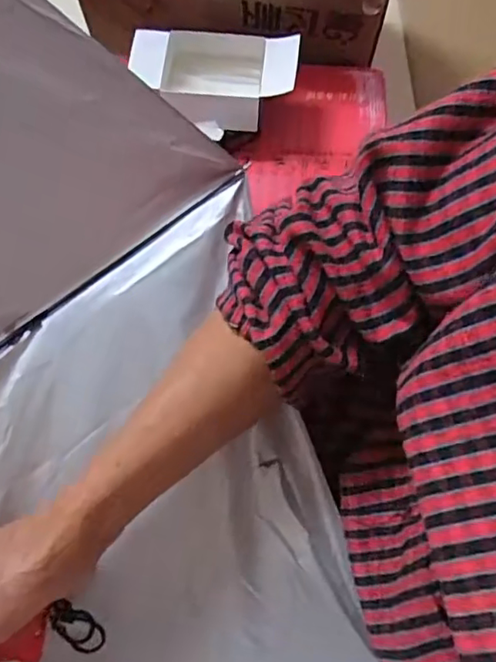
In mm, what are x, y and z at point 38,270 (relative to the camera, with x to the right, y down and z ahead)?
(-143, -42, 393)

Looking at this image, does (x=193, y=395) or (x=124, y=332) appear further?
(x=124, y=332)

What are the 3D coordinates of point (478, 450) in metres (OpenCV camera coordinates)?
(0.097, 0.049, 0.249)

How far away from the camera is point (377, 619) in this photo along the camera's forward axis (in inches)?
14.15

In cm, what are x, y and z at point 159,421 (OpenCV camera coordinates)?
(-4.9, 4.9, 32.8)

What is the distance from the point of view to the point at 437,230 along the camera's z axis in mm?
269

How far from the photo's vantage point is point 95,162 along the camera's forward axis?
0.370 meters

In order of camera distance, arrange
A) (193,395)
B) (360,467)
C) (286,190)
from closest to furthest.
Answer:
1. (193,395)
2. (360,467)
3. (286,190)

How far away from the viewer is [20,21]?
0.311 meters

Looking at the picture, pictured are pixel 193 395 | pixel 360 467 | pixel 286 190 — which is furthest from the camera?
pixel 286 190

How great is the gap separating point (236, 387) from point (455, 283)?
0.433ft

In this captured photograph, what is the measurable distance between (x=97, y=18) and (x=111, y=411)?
600mm

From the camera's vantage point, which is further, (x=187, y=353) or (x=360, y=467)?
(x=360, y=467)

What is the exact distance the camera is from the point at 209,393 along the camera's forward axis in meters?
0.326

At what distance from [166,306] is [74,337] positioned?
0.067 meters

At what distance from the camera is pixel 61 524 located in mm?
327

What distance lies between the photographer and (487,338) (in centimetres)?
23.8

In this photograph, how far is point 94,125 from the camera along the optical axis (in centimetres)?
35.6

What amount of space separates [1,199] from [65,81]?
0.088 m

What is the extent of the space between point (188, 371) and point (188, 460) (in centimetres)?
5.3

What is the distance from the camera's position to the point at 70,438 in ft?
1.324

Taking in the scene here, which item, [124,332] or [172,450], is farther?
[124,332]

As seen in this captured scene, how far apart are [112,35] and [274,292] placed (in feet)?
2.110
